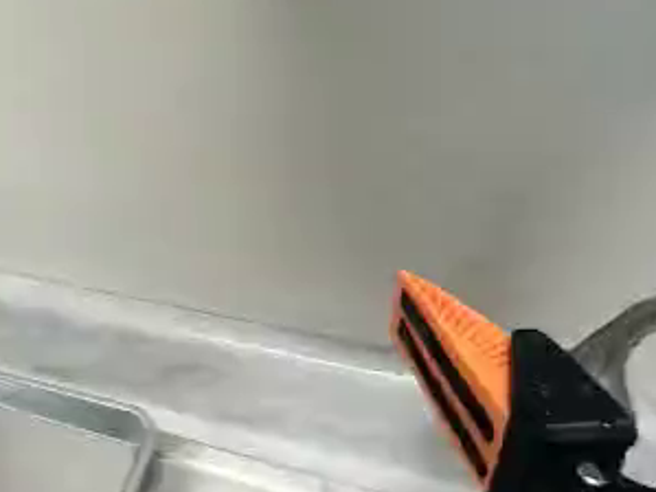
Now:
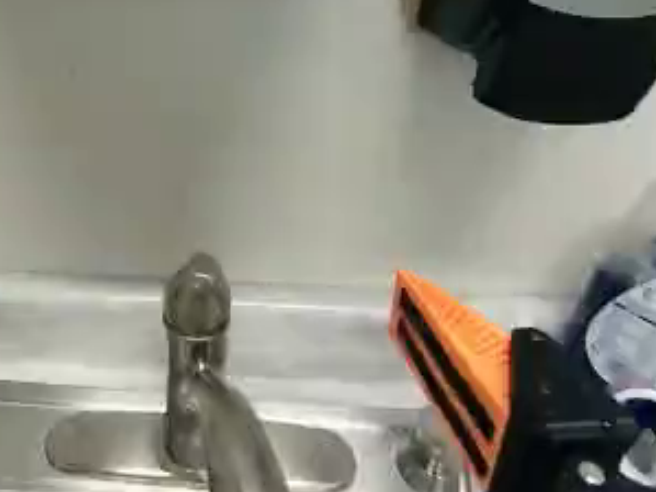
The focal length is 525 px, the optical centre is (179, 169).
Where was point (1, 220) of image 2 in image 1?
[252, 263]
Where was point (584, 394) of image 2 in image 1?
on the gripper
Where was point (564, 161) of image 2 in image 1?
out of view
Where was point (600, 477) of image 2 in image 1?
on the gripper
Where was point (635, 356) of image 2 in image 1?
out of view
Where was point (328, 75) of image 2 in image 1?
out of view
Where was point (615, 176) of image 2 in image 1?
out of view
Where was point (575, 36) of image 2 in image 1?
out of view
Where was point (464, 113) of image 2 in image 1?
out of view
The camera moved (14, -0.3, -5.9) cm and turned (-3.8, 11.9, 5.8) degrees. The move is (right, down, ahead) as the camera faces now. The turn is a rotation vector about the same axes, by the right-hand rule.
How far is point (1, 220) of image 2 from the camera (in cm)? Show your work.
Match in image 1: (252, 263)
Lens distortion: small
With the camera's turn undone = (252, 263) rotated by (3.8, -11.9, -5.8) degrees = (150, 224)
Parallax in x = 150 - 1 = 149 px
Pixels from centre = 150 - 179 = -29 px
Depth = (focal length × move right - pixels from centre × move ahead) / parallax = (525 × 14 - (-29) × (-5.9)) / 149 = (7350 - 171.1) / 149 = 7178.9 / 149 = 48.2 cm
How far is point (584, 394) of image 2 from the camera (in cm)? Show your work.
Match in image 1: it moves with the camera, so can't triangulate
Depth ≈ 11.5 cm
